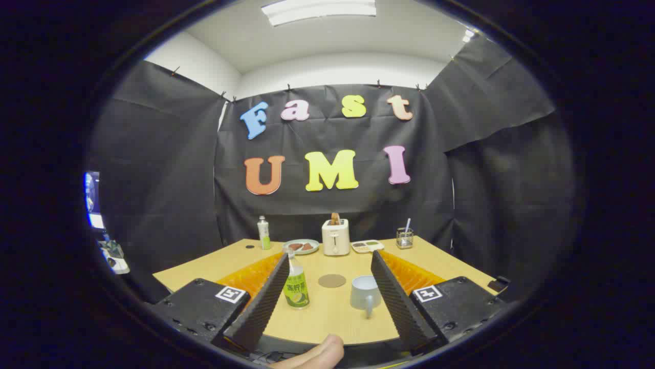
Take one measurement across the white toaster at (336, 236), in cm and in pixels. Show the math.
Actual size ≈ 11.9 cm
Endpoints: (322, 238), (349, 236)
Apparent size = √((349 − 322)² + (238 − 236)²) = 27 px
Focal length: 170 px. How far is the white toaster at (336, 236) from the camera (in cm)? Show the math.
Depth = focal length × actual size ÷ apparent size = 170 × 11.9 ÷ 27 = 74.9 cm
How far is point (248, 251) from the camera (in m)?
0.74
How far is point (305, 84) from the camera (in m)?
1.19
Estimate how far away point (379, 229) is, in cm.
100.2
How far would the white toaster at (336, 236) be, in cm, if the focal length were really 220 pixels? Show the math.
Depth = focal length × actual size ÷ apparent size = 220 × 11.9 ÷ 27 = 97.0 cm
